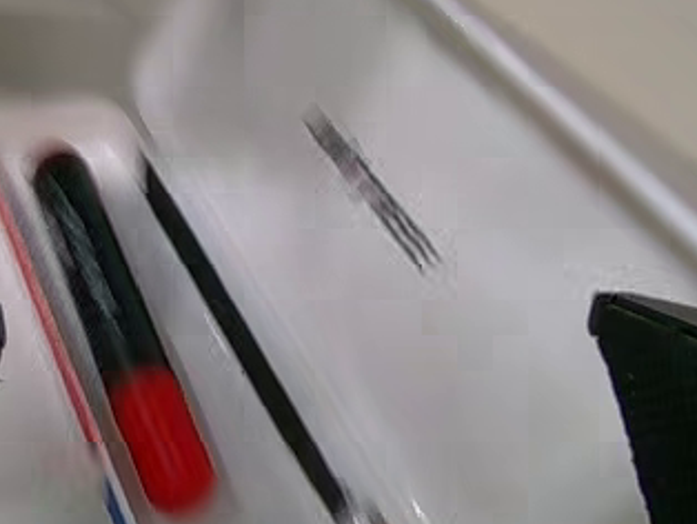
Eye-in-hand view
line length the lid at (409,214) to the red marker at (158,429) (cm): 8
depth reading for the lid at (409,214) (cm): 20
